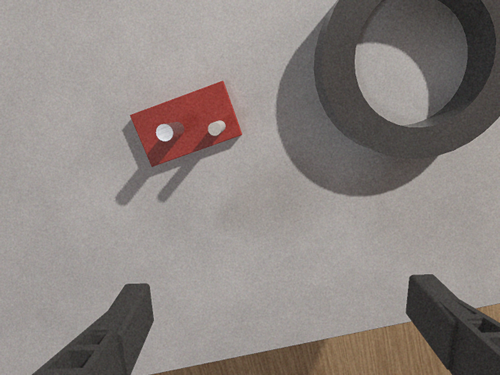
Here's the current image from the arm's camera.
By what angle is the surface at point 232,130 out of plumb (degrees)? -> ~90 deg
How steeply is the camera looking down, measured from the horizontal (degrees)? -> ~77 deg
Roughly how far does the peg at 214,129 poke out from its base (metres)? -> ~0.03 m
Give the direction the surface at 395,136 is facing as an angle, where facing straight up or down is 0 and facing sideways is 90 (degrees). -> ~0 deg
